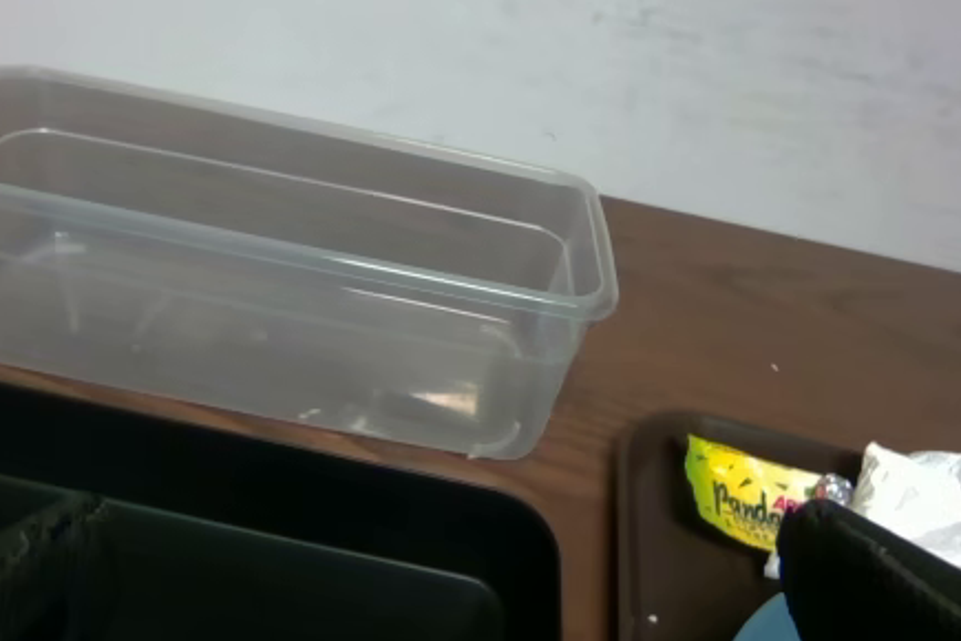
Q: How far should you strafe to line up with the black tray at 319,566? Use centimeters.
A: 4.8 cm to the left
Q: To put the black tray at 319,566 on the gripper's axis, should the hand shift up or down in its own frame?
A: down
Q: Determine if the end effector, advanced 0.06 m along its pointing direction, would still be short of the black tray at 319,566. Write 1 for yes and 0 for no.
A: 1
